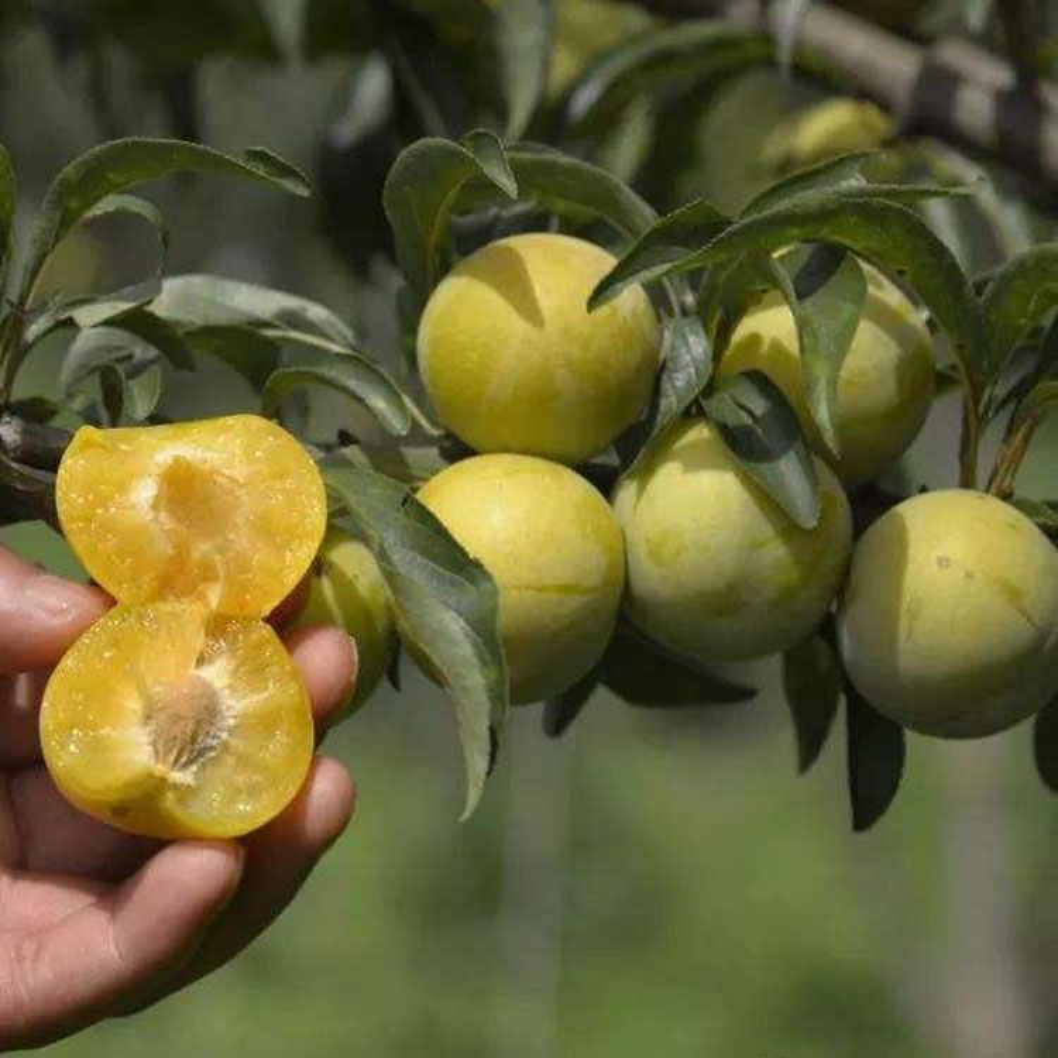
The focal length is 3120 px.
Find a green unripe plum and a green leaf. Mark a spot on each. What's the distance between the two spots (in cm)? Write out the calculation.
Green unripe plum: pixel (538, 562), depth ~ 55.3 cm
Green leaf: pixel (872, 243), depth ~ 55.9 cm
Difference in the image plane ~ 8.3 cm
Depth difference = 55.9 - 55.3 = 0.6 cm
Distance = sqrt(difference in the image plane**2 + depth difference**2) = sqrt(8.3**2 + 0.6**2) = 8.3 cm
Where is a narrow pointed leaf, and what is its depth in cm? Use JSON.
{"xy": [438, 610], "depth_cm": 53.0}
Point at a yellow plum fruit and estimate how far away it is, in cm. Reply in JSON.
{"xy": [193, 511], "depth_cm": 55.0}
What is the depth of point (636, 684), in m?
0.653
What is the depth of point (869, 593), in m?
0.570
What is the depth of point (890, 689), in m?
0.571
